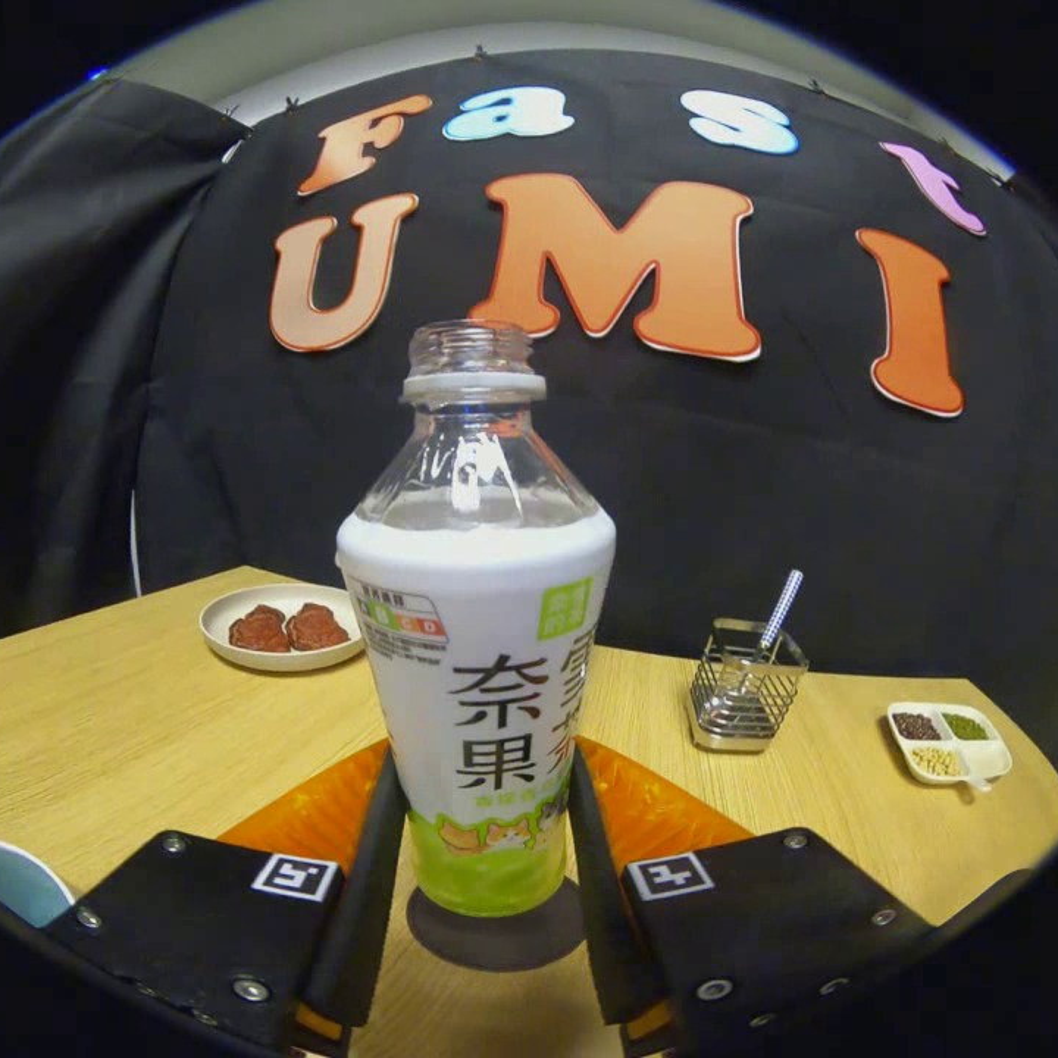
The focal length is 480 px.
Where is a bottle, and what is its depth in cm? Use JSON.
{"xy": [479, 531], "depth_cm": 7.8}
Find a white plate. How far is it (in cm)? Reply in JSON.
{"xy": [282, 597], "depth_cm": 53.2}
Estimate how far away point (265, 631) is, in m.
0.433
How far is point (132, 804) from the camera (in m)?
0.203
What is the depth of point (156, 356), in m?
0.770
